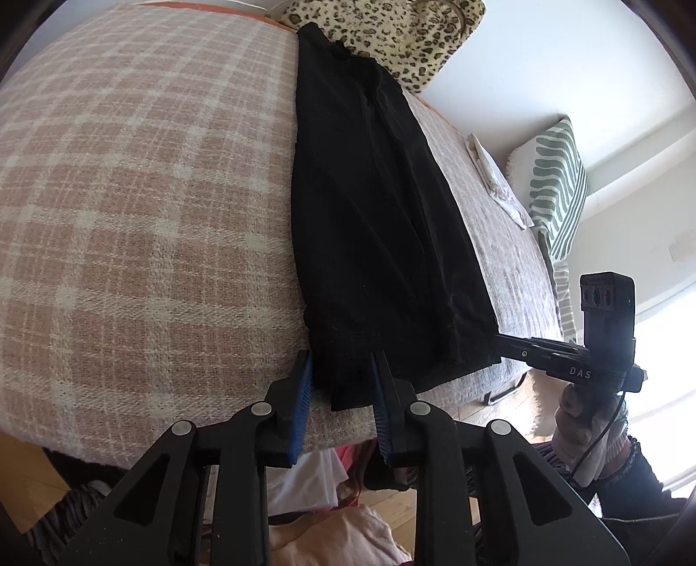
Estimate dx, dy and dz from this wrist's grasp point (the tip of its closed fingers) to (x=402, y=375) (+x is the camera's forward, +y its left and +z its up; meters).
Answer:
(0.014, -0.034, -0.014)

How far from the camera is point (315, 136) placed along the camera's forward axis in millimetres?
175

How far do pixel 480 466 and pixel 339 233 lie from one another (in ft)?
0.440

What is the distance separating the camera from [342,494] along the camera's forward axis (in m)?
0.409

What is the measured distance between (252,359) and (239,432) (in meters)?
0.045

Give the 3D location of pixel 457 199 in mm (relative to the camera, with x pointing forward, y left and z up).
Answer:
(316, -151, 119)

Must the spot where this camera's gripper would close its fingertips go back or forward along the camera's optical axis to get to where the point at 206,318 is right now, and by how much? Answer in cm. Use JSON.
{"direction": "back", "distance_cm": 3.0}

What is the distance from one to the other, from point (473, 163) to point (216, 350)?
1.937 feet

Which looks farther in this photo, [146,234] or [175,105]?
[175,105]

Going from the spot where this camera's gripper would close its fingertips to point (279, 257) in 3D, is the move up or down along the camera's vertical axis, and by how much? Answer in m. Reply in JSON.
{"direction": "up", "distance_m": 0.051}

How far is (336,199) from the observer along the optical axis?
0.161 m

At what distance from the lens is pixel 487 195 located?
438mm

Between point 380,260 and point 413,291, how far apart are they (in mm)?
31

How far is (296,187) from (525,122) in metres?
0.933

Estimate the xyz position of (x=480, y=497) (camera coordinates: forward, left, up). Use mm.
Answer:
(52, -39, -60)

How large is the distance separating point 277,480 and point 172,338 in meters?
0.364

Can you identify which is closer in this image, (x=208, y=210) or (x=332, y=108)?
(x=208, y=210)

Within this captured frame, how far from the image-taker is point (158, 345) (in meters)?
0.085

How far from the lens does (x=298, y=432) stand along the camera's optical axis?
7.3cm

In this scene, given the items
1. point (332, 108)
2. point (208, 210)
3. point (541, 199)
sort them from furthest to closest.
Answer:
point (541, 199)
point (332, 108)
point (208, 210)

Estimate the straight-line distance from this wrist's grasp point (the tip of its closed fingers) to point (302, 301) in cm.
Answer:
3.5

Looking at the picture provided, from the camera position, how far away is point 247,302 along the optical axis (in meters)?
0.114

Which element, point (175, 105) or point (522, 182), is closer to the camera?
point (175, 105)

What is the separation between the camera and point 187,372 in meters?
0.089

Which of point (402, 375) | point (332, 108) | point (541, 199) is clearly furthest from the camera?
point (541, 199)

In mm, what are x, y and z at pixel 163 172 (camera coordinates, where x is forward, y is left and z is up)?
(107, 94, 61)

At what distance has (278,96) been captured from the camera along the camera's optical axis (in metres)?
0.184
